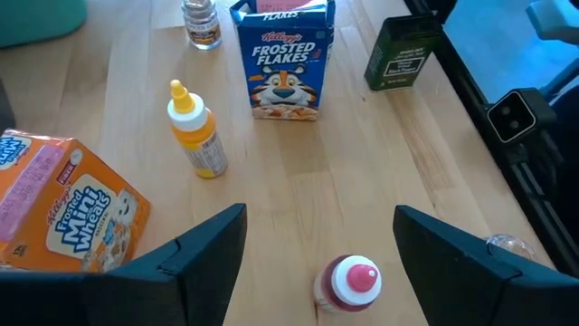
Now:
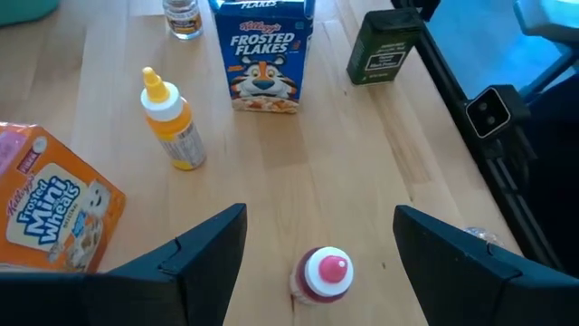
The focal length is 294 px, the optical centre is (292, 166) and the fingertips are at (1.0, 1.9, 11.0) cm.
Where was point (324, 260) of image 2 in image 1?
[352, 269]
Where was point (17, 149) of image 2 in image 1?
[56, 162]
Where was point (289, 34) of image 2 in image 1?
[309, 44]
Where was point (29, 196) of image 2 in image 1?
[66, 206]
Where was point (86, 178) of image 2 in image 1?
[116, 188]
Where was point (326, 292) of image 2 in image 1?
[353, 300]
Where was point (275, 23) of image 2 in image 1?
[296, 33]
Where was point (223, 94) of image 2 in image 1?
[243, 103]
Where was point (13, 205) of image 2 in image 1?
[52, 215]
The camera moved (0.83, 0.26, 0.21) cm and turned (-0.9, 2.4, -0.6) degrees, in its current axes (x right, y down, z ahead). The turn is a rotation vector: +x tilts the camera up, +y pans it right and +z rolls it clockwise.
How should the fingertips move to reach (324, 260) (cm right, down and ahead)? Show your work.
In image 1: (352, 269)
Lens distortion: small
With the camera's turn undone = (352, 269) rotated by (0.9, -2.4, 0.6) degrees = (338, 264)
Parallax in x = 338 - 324 = 14 px
Pixels from centre = 338 - 292 = 46 px
Depth = (focal length * move right - pixels from centre * move ahead) / parallax = (294 * 0.83 - 46 * 0.21) / 14 = (244.02 - 9.66) / 14 = 234.36 / 14 = 16.7 cm
Right of the camera = (x - centre x) * depth / focal length = (324 - 292) * 16.7 / 294 = 1.8 cm
Down from the camera = (y - centre y) * depth / focal length = (260 - 166) * 16.7 / 294 = 5.3 cm
Offset = (right, down, depth) - fingertips = (1.8, 5.3, 16.7) - (1.0, 1.9, 11.0) = (0.8, 3.4, 5.7) cm
Between the fingers? no
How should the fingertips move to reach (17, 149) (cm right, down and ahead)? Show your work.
In image 1: (56, 162)
Lens distortion: small
With the camera's turn undone = (56, 162) rotated by (0.9, -2.4, 0.6) degrees = (35, 155)
Parallax in x = 35 - 17 = 18 px
Pixels from centre = 35 - 292 = -257 px
Depth = (focal length * move right - pixels from centre * move ahead) / parallax = (294 * 0.83 - (-257) * 0.21) / 18 = (244.02 - (-53.97)) / 18 = 297.99 / 18 = 16.6 cm
Right of the camera: about -15.7 cm
Down from the camera: about -0.9 cm
Offset = (right, down, depth) - fingertips = (-15.7, -0.9, 16.6) - (1.0, 1.9, 11.0) = (-16.7, -2.8, 5.6) cm
Between the fingers? no
